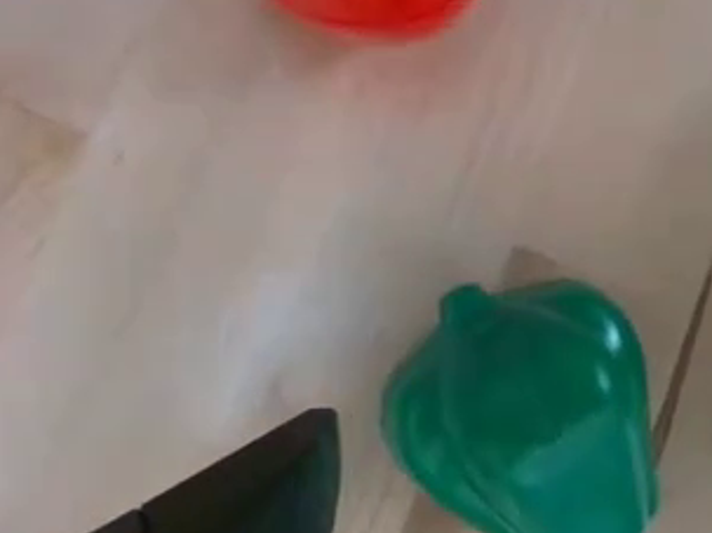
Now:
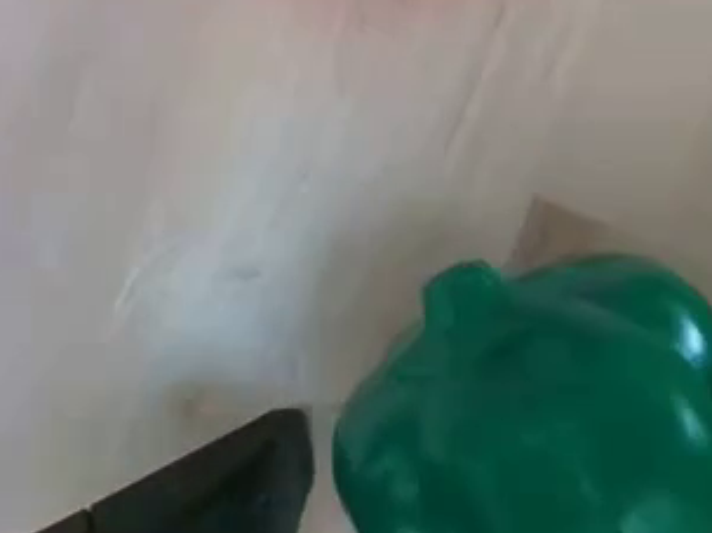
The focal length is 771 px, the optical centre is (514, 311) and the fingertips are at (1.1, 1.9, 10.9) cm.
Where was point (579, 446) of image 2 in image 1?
[536, 393]
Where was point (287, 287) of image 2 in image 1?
[345, 307]
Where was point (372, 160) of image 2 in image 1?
[401, 219]
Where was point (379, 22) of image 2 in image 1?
[406, 124]
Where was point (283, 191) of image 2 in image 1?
[340, 241]
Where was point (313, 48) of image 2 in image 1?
[361, 143]
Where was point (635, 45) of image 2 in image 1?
[585, 136]
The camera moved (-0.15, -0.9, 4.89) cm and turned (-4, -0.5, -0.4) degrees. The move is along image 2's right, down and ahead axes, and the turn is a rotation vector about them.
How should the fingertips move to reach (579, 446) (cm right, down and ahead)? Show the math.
Same point in image 1: (536, 393)
Lens distortion: small
With the camera's turn undone = (536, 393) rotated by (4, 0.5, 0.4) degrees = (542, 339)
Parallax in y = 339 − 446 = -107 px
Pixels from centre = 339 − 311 = 28 px
Depth = (focal length × move down − pixels from centre × move ahead) ÷ parallax = (771 × (-0.9) − 28 × 4.89) ÷ (-107) = (-693.9 − 136.92) ÷ (-107) = -830.82 ÷ (-107) = 7.8 cm
Right of the camera = (x − centre x) × depth ÷ focal length = (579 − 514) × 7.8 ÷ 771 = 0.7 cm
Down from the camera = (y − centre y) × depth ÷ focal length = (446 − 311) × 7.8 ÷ 771 = 1.4 cm
Offset = (right, down, depth) − fingertips = (0.7, 1.4, 7.8) − (1.1, 1.9, 10.9) = (-0.4, -0.5, -3.1) cm
Between the fingers? maybe
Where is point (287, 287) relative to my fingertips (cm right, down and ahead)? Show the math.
Same point in image 1: (345, 307)
Lens distortion: small
With the camera's turn undone = (345, 307) rotated by (4, 0.5, 0.4) degrees = (352, 252)
Parallax in x = 352 − 287 = 65 px
Pixels from centre = 352 − 514 = -162 px
Depth = (focal length × move right − pixels from centre × move ahead) ÷ parallax = (771 × (-0.15) − (-162) × 4.89) ÷ 65 = (-115.65 − (-792.18)) ÷ 65 = 676.53 ÷ 65 = 10.4 cm
Right of the camera = (x − centre x) × depth ÷ focal length = (287 − 514) × 10.4 ÷ 771 = -3.1 cm
Down from the camera = (y − centre y) × depth ÷ focal length = (287 − 311) × 10.4 ÷ 771 = -0.3 cm
Offset = (right, down, depth) − fingertips = (-3.1, -0.3, 10.4) − (1.1, 1.9, 10.9) = (-4.2, -2.2, -0.5) cm
Between the fingers? no
